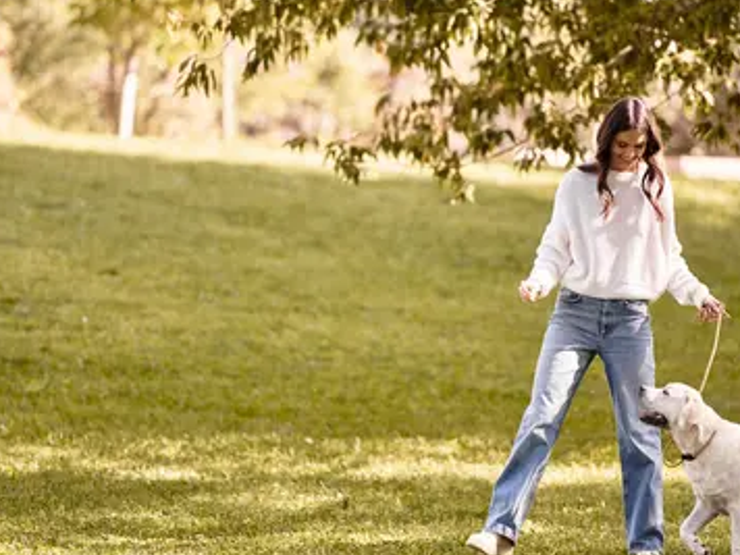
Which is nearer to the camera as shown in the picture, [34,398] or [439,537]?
[439,537]

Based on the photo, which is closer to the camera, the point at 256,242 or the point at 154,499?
the point at 154,499

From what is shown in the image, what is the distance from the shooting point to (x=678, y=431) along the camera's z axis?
1537cm

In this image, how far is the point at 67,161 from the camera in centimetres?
5664

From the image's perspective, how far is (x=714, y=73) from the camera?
77.0ft

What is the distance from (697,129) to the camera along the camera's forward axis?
2504cm

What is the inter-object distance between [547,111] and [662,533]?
971 centimetres

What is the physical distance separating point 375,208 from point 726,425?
3896cm

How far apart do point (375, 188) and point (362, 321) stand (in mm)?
18351

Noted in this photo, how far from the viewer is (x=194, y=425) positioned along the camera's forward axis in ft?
94.8

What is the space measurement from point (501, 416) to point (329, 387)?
2.49 metres

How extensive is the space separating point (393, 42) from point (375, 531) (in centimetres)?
703

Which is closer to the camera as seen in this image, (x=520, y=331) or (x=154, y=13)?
(x=520, y=331)

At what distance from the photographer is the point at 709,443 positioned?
15.4m

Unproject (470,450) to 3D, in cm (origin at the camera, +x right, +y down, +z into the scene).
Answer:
(90, 155, 2797)

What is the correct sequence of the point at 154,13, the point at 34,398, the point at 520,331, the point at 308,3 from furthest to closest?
the point at 154,13 → the point at 520,331 → the point at 34,398 → the point at 308,3

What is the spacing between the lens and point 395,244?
1941 inches

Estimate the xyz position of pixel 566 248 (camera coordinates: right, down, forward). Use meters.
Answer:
(1.00, -0.15, 15.82)

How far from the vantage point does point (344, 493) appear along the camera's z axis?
22.6m

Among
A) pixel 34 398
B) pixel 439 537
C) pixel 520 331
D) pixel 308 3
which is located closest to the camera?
pixel 439 537

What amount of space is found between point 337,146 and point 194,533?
701 centimetres

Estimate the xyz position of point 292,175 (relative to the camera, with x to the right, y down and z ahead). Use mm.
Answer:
(-1475, -1928, 59065)

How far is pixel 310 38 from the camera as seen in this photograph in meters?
25.2
